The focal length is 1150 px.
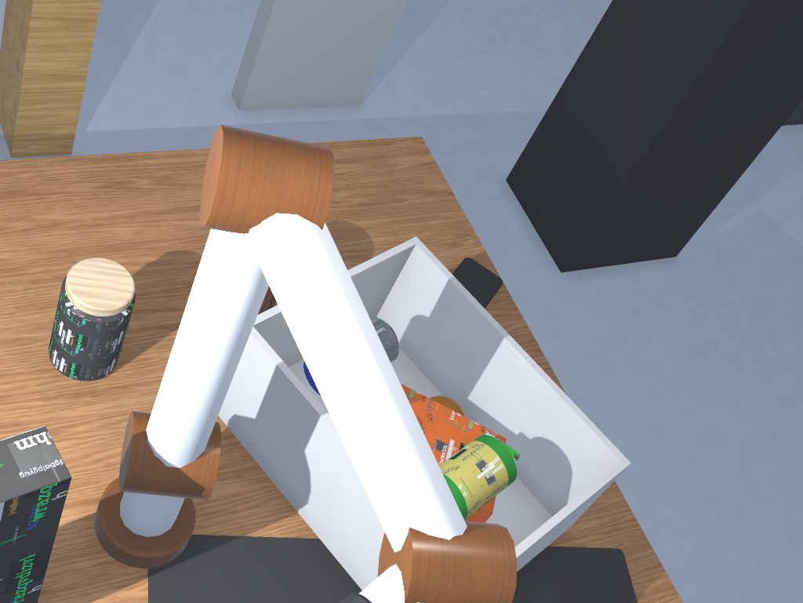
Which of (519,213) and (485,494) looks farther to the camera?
(519,213)

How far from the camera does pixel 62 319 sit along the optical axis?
1.336 meters

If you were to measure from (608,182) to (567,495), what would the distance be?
5.177 ft

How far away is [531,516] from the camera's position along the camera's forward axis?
1.510 m

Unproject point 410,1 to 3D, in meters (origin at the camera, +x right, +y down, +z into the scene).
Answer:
(0.029, -0.963, 3.700)

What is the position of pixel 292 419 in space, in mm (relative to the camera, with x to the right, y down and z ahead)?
(-125, 136, 1326)

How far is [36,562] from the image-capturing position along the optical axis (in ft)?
3.616

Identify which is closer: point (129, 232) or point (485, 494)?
point (485, 494)

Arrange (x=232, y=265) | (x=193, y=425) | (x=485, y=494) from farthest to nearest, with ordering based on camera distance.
(x=485, y=494)
(x=193, y=425)
(x=232, y=265)

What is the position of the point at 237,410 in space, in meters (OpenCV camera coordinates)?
(-0.200, 0.132, 1.405)

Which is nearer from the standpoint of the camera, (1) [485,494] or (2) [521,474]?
(1) [485,494]

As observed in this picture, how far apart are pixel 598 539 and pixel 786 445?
168.0 centimetres

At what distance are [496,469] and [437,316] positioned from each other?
0.270 m

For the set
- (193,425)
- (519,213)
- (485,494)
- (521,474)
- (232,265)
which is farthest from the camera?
(519,213)

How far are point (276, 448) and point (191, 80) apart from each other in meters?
1.939

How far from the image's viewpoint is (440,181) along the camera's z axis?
1.869 m

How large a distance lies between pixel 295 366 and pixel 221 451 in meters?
0.169

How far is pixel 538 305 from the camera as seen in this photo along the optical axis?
303.5cm

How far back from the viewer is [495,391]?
150.8cm

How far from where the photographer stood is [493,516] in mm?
1489

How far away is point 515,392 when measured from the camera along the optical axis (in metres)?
1.481

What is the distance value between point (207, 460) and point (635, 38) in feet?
6.405

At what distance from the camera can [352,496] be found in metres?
1.300
